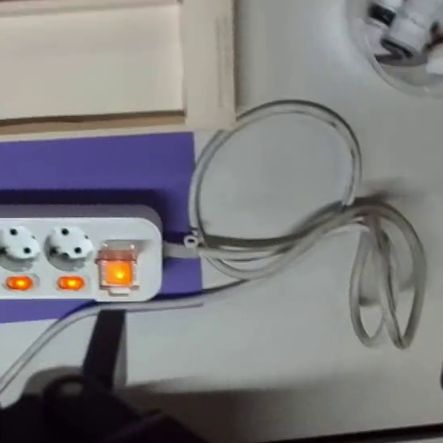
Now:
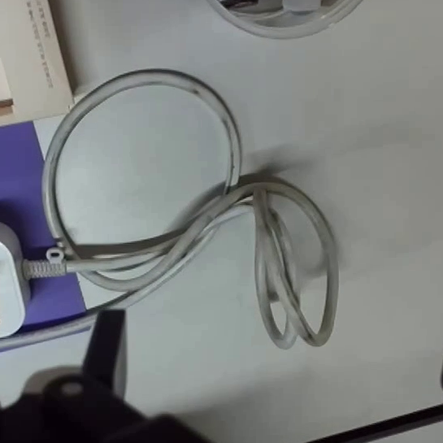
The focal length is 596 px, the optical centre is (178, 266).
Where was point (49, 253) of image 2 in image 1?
[187, 238]
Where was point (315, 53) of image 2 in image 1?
[440, 105]
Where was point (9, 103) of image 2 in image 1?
[180, 114]
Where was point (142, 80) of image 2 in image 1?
[291, 109]
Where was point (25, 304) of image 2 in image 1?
[162, 277]
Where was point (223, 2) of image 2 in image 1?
[376, 56]
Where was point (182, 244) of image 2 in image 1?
[299, 247]
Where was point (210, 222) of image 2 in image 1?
[325, 233]
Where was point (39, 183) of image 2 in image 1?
[188, 181]
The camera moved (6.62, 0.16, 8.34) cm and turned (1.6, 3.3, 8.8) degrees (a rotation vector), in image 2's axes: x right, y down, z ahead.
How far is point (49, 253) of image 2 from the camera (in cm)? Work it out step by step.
Same point in image 1: (187, 238)
Lens distortion: small
Without the rotation = (187, 238) rotated by (-1.6, -3.3, -8.8) degrees = (150, 256)
Disparity in x = 150 - 49 = 101 px
Pixels from centre = 150 - 178 = -28 px
Depth = (focal length * move right - pixels from centre * move ahead) / disparity = (596 * 6.62 - (-28) * 8.34) / 101 = (3945.52 - (-233.52)) / 101 = 4179.04 / 101 = 41.4 cm
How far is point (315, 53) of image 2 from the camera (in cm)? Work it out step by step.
Same point in image 1: (440, 105)
Lens distortion: small
Without the rotation = (440, 105) rotated by (-1.6, -3.3, -8.8) degrees = (373, 92)
Disparity in x = 373 - 315 = 58 px
Pixels from centre = 373 - 178 = 195 px
Depth = (focal length * move right - pixels from centre * move ahead) / disparity = (596 * 6.62 - 195 * 8.34) / 58 = (3945.52 - 1626.3) / 58 = 2319.22 / 58 = 40.0 cm
